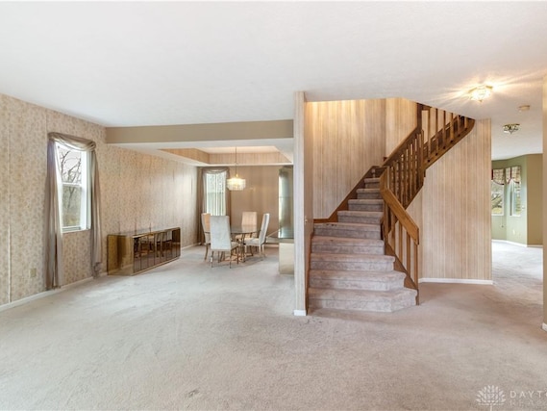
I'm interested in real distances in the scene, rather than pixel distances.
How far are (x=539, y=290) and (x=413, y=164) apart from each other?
253cm

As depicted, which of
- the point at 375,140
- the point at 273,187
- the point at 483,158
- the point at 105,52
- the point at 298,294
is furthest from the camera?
the point at 273,187

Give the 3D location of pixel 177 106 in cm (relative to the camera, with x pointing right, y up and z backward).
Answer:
(-131, 135, -412)

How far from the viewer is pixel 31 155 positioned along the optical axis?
3941 mm

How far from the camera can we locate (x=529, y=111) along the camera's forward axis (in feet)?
13.7

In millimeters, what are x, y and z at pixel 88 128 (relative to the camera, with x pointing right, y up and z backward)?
(-3011, 1256, -4936)

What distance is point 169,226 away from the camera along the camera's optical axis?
24.7 ft

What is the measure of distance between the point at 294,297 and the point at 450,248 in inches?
114

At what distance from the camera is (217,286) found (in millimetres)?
4593

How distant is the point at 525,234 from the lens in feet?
27.1

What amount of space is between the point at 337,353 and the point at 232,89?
295 centimetres

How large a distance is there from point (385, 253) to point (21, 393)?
3983mm

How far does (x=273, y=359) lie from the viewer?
2.45 m

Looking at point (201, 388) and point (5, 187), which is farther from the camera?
point (5, 187)

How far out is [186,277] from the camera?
5.12m

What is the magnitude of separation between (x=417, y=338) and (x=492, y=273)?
3681 millimetres

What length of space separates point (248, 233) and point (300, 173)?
10.5ft

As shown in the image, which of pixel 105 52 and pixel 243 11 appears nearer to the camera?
pixel 243 11

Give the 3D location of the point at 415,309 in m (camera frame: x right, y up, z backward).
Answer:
(1.71, -1.24, -3.59)

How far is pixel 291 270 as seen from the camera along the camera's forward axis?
533 cm

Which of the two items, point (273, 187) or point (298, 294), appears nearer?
point (298, 294)

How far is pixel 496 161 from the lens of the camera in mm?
9447

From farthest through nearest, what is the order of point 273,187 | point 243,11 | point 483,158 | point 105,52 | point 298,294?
point 273,187
point 483,158
point 298,294
point 105,52
point 243,11
